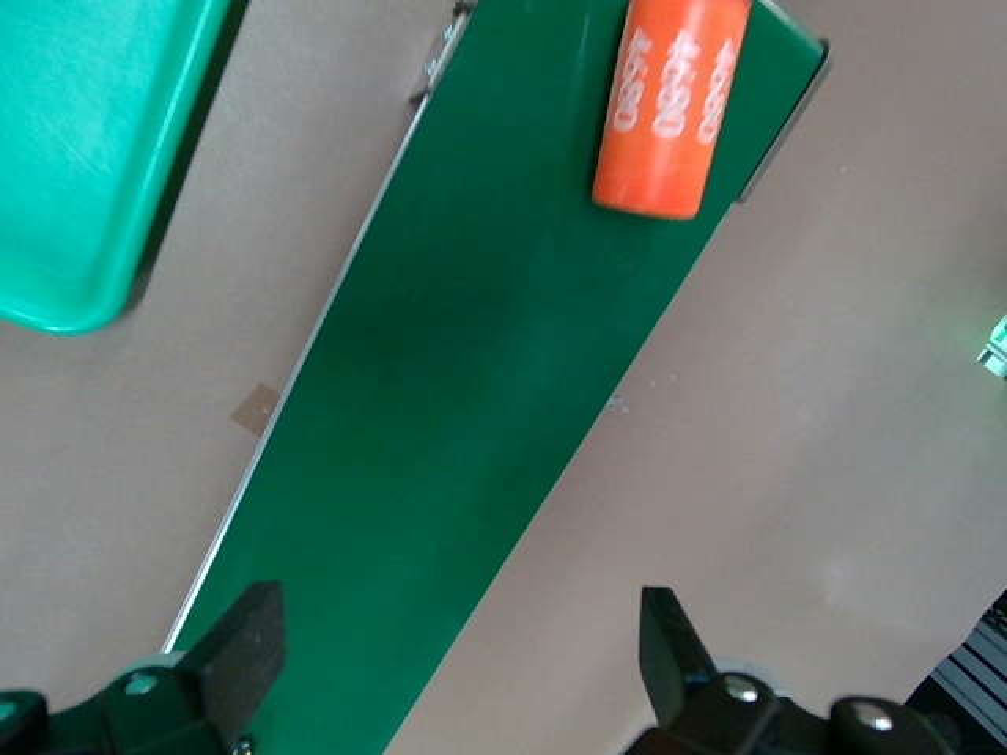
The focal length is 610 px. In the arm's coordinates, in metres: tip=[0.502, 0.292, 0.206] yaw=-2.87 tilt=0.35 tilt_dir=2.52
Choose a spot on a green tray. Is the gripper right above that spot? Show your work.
Green tray: at (99, 74)
Spot straight below the gripper: (415, 395)
Offset right in the image: about -0.126 m
Offset up in the image: about 0.143 m
Image right, in the arm's axes = (cos(yaw), sin(yaw)) = (cos(-2.87), sin(-2.87)) = (-0.963, -0.268)
Image up, in the arm's axes = (-sin(yaw), cos(yaw)) = (0.268, -0.963)
Move = offset right * image right + offset up * image up = -0.126 * (-0.963, -0.268) + 0.143 * (0.268, -0.963) = (0.160, -0.104) m
New position = tip + move = (0.502, 0.292) + (0.160, -0.104) = (0.662, 0.188) m
Distance to move = sqrt(0.160^2 + (-0.104)^2) = 0.191 m
Lined up (within 0.02 m)? 0.191 >= 0.02, so no
